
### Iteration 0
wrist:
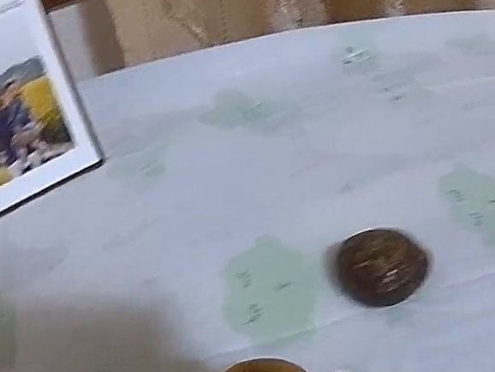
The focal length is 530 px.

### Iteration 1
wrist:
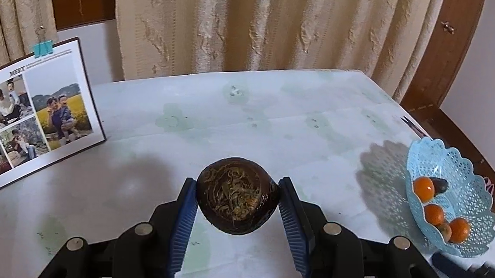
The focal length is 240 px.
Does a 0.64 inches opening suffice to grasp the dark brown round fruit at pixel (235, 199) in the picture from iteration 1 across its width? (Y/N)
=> N
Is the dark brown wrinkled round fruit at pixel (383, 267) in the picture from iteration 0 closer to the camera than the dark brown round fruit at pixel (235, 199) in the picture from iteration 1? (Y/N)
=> N
